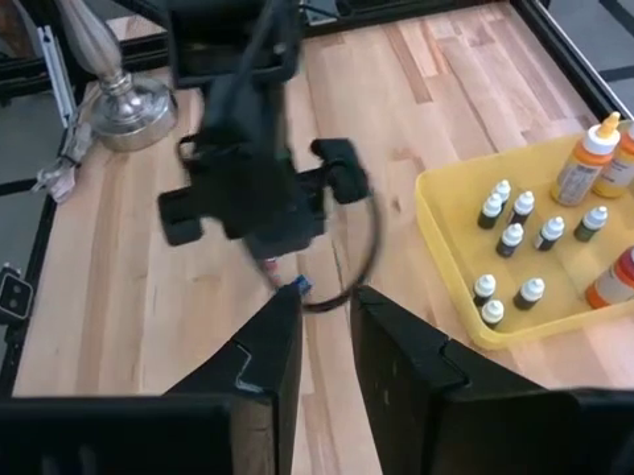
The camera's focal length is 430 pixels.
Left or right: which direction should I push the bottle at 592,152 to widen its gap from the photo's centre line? right
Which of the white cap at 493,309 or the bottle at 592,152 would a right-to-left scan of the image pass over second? the white cap
